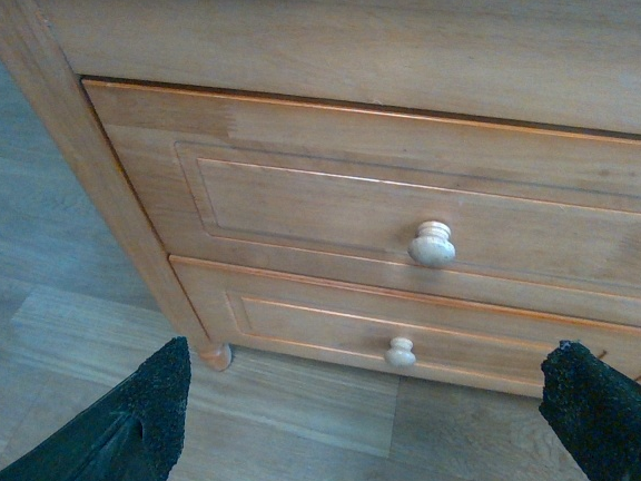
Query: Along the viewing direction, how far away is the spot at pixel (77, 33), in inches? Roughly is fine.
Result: 8 in.
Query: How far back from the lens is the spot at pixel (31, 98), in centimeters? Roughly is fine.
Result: 24 cm.
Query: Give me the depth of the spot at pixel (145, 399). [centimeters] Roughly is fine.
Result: 8 cm.
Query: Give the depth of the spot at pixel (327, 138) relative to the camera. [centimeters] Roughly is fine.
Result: 22 cm.
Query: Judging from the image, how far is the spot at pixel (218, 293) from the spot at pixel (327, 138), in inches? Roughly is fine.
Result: 8 in.
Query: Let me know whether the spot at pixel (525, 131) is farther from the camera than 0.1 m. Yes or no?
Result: Yes.
